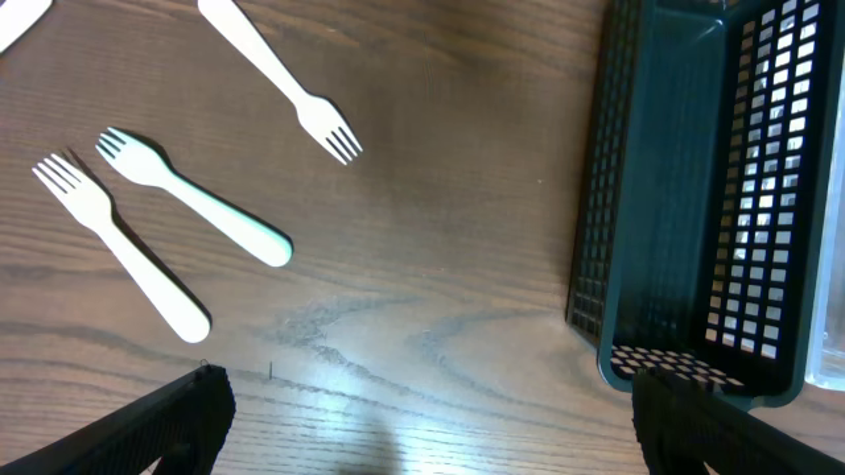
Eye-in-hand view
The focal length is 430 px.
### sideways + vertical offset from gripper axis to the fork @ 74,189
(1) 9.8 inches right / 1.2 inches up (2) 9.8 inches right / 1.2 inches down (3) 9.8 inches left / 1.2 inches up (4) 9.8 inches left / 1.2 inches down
4

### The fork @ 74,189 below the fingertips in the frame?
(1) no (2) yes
1

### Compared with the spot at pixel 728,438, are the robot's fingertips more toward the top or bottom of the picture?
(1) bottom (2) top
2

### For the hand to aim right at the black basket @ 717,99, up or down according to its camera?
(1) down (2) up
2

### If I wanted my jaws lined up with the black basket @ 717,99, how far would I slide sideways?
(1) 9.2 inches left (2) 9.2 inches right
2

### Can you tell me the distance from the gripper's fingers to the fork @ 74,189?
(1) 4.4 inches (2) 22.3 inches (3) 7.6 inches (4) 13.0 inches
4

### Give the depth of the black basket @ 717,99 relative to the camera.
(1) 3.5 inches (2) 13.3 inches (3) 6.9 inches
2

